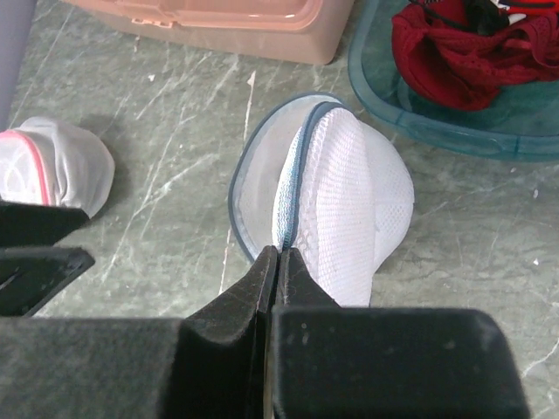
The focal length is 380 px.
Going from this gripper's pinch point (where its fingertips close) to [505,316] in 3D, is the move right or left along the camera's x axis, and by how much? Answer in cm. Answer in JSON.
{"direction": "right", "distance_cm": 21.6}

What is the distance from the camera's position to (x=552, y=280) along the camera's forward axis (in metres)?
0.342

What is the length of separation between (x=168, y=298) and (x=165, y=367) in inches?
19.85

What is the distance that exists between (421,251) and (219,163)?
28.0 cm

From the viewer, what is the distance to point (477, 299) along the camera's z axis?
0.364m

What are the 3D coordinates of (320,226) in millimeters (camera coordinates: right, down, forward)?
(18, 7, 161)

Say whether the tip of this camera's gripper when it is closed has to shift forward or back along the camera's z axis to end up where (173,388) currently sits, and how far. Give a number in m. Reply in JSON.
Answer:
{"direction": "back", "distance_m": 0.116}

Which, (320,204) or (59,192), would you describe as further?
(59,192)

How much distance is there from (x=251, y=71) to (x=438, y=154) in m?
0.272

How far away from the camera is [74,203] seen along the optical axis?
49.9 cm

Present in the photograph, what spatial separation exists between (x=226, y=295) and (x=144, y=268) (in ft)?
1.550

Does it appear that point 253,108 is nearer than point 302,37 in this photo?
No

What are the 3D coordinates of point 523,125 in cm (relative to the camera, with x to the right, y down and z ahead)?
(24.8, -8.6, 37.0)

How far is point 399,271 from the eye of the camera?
1.306ft

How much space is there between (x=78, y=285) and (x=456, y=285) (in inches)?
20.37

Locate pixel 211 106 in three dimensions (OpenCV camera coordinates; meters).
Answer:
(-0.094, -0.145, 0.535)

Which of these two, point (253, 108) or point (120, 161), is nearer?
point (253, 108)

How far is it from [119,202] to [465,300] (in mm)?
479

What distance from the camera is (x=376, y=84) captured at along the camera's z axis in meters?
0.397

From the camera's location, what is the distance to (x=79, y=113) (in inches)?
25.22

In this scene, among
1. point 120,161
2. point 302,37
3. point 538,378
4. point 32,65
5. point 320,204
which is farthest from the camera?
point 32,65

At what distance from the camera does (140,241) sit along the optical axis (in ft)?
1.778

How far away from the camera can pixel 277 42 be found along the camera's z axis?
43.1 cm

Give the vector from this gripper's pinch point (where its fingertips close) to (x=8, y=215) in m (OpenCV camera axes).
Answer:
(-0.206, -0.014, 0.144)

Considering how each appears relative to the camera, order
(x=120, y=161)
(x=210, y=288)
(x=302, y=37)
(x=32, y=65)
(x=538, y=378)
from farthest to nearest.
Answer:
(x=32, y=65)
(x=120, y=161)
(x=210, y=288)
(x=302, y=37)
(x=538, y=378)

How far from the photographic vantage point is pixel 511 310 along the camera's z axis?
35.1cm

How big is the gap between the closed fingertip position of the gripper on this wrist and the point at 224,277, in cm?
34.4
